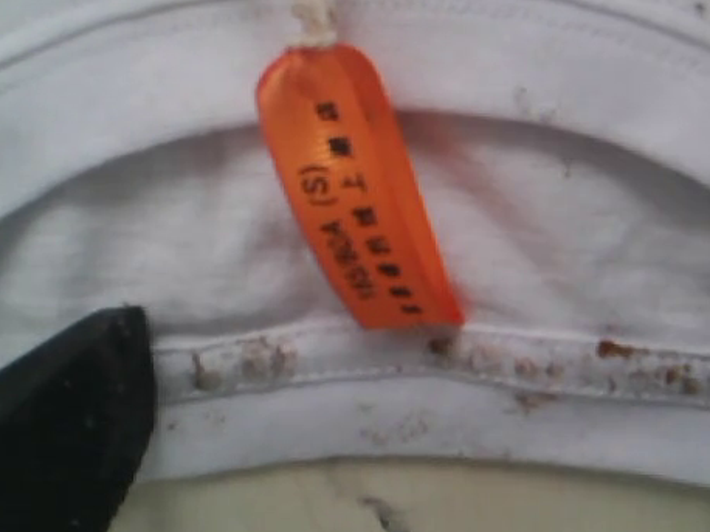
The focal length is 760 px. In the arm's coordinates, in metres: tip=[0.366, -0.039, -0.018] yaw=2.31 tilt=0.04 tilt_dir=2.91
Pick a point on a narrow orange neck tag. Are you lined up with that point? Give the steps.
Narrow orange neck tag: pixel (326, 114)
Where the gripper would land: (460, 364)
Offset right in the picture ≈ -0.016 m
Offset up in the picture ≈ 0.046 m
Picture right, in the arm's axes = (cos(yaw), sin(yaw)) = (cos(2.31), sin(2.31)) = (-0.674, 0.739)
Picture up, in the arm's axes = (-sin(yaw), cos(yaw)) = (-0.739, -0.674)
Move = offset right × picture right + offset up × picture up = -0.016 × (-0.674, 0.739) + 0.046 × (-0.739, -0.674) = (-0.023, -0.043) m
Target = tip + move = (0.366, -0.039) + (-0.023, -0.043) = (0.343, -0.082) m
Length of the move = √((-0.023)² + (-0.043)²) = 0.049 m
Lined up (within 0.02 m)? 0.049 ≥ 0.02, so no
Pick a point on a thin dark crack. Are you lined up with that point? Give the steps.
Thin dark crack: pixel (388, 517)
Where the gripper would land: (460, 364)
Offset right in the picture ≈ -0.012 m
Offset up in the picture ≈ -0.030 m
Picture right, in the arm's axes = (cos(yaw), sin(yaw)) = (cos(2.31), sin(2.31)) = (-0.674, 0.739)
Picture up, in the arm's axes = (-sin(yaw), cos(yaw)) = (-0.739, -0.674)
Move = offset right × picture right + offset up × picture up = -0.012 × (-0.674, 0.739) + (-0.030) × (-0.739, -0.674) = (0.030, 0.011) m
Target = tip + move = (0.366, -0.039) + (0.030, 0.011) = (0.396, -0.028) m
Length of the move = √(0.030² + 0.011²) = 0.032 m
Lined up (within 0.02 m)? 0.032 ≥ 0.02, so no
